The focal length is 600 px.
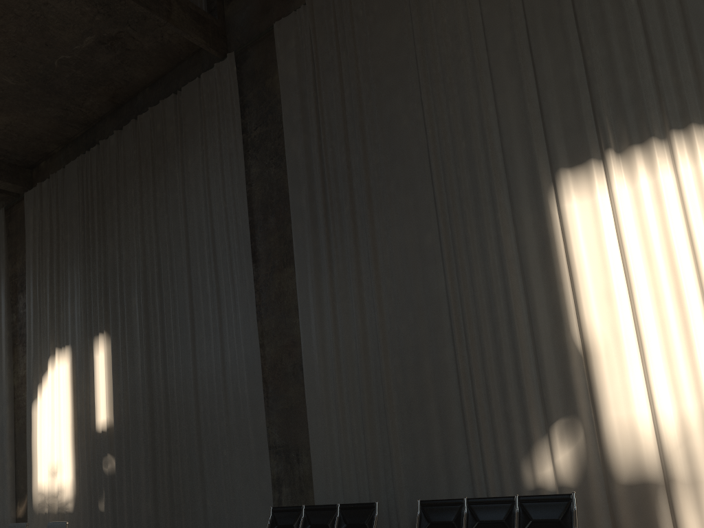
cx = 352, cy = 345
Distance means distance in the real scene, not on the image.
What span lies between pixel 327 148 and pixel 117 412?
6695mm

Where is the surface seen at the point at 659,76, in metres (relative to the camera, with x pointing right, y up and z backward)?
(3.31, 2.90, -6.50)

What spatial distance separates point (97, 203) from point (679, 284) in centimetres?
1148

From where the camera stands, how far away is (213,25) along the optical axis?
11.0m

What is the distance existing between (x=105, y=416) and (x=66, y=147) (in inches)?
267

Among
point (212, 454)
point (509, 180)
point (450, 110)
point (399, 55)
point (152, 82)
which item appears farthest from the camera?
point (152, 82)

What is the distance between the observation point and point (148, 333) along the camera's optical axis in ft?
38.2

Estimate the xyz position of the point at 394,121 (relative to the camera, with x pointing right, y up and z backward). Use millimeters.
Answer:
(608, 3175, -8550)

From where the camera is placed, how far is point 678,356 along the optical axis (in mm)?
6217

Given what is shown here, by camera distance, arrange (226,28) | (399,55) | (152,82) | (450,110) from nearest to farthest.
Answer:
(450,110)
(399,55)
(226,28)
(152,82)

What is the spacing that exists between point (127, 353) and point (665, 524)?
31.8 feet

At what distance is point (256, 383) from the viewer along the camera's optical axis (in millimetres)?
9836

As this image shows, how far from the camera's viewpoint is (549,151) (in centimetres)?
726

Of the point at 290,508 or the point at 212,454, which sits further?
the point at 212,454

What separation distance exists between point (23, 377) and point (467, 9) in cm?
1291

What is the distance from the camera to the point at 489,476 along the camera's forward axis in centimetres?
729

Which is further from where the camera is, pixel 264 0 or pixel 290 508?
pixel 264 0

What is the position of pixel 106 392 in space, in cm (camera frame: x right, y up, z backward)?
(-497, -94, -1226)

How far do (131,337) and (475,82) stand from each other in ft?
26.0

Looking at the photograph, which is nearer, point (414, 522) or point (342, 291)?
point (414, 522)

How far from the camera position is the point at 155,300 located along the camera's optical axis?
11.6 metres

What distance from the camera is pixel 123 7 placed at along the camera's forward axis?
10.4 m

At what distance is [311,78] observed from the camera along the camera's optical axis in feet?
31.3
